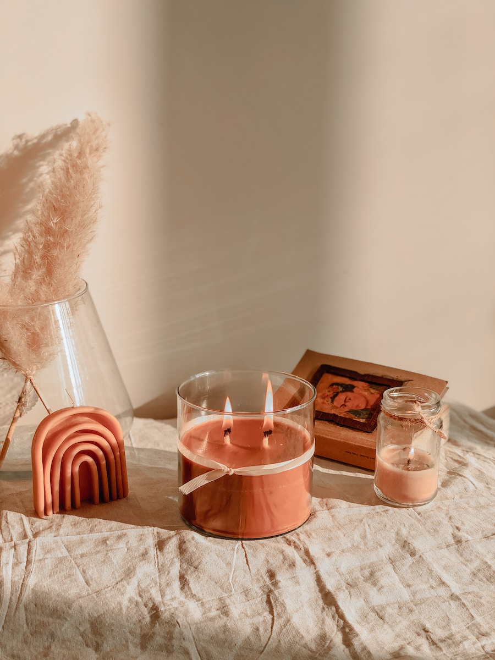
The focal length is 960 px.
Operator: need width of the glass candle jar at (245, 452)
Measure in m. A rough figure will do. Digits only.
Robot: 0.09
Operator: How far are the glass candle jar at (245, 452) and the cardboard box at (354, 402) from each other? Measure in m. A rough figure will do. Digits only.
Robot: 0.15
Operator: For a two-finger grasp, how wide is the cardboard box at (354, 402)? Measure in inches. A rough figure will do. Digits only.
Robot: 4
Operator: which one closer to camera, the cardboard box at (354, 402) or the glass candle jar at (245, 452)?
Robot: glass candle jar
